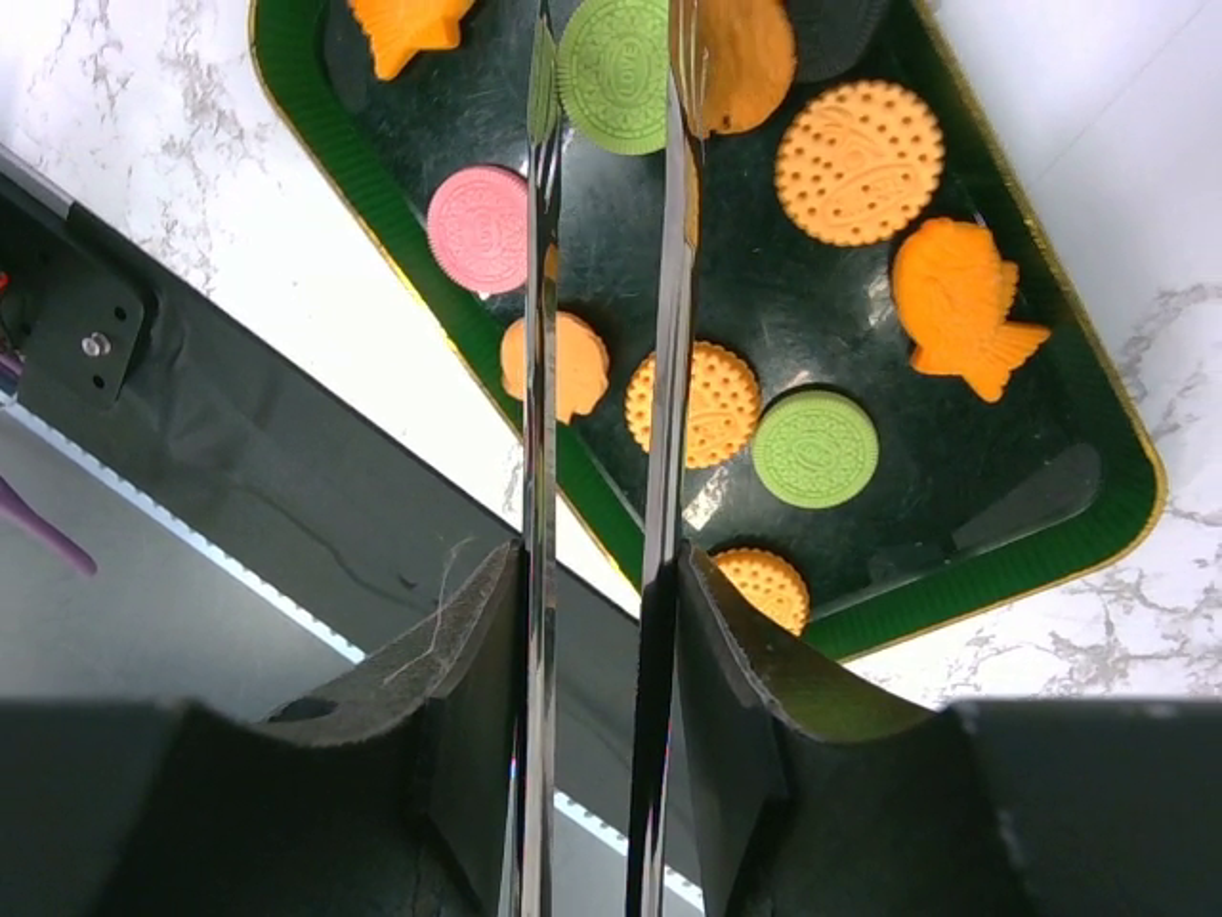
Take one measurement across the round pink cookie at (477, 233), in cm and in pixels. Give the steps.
Actual size ≈ 4.3 cm
Endpoints: (477, 167), (477, 291)
Size in the image = 291 - 167 = 124 px
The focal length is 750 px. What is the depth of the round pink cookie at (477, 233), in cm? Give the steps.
Distance from the camera = focal length * actual size / size in the image = 750 * 4.3 / 124 = 26.0 cm
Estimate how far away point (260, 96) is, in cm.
27.8
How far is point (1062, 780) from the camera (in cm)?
3.2
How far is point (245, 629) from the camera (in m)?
0.40
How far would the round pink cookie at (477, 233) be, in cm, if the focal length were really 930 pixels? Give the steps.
Distance from the camera = focal length * actual size / size in the image = 930 * 4.3 / 124 = 32.2 cm
